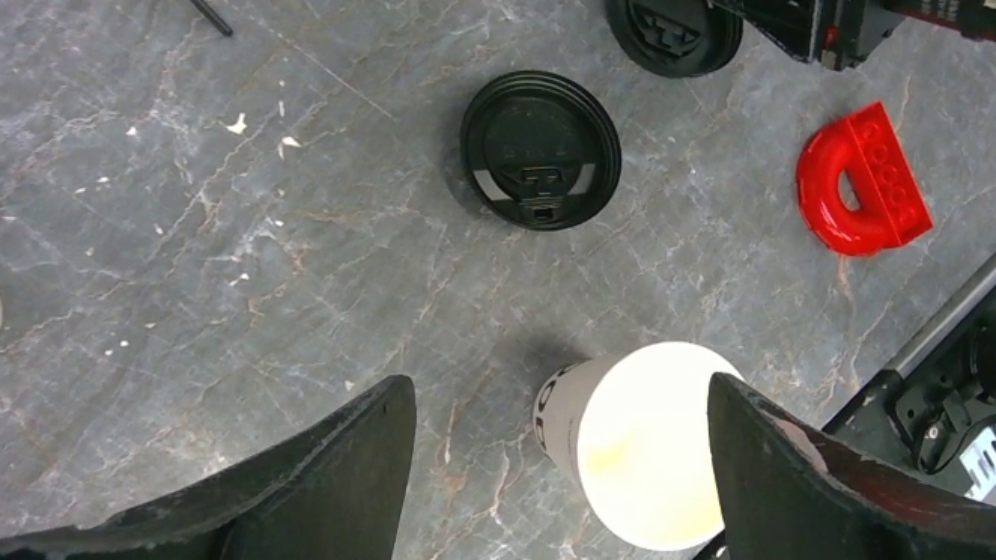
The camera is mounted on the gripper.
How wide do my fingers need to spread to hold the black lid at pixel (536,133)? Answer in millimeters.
91 mm
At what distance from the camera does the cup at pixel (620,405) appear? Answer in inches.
Maybe 10.7 in.
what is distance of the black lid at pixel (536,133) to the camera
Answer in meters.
It's roughly 0.372 m from the lens.
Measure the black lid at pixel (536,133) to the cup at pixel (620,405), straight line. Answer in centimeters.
Straight line: 17.8 cm.
